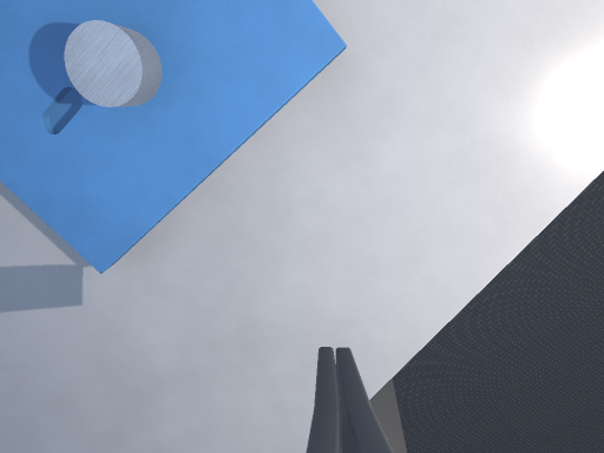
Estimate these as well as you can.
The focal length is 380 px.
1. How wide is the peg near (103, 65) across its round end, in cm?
3.4 centimetres
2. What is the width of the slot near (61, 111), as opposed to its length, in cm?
1.2 centimetres
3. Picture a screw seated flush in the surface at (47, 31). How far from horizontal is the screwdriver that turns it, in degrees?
90°
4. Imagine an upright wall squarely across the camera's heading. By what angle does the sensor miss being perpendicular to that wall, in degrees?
20°
